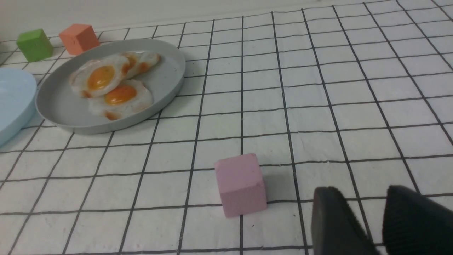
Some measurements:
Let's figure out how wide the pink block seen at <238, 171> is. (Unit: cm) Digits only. 3.4
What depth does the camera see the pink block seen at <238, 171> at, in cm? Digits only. 25.1
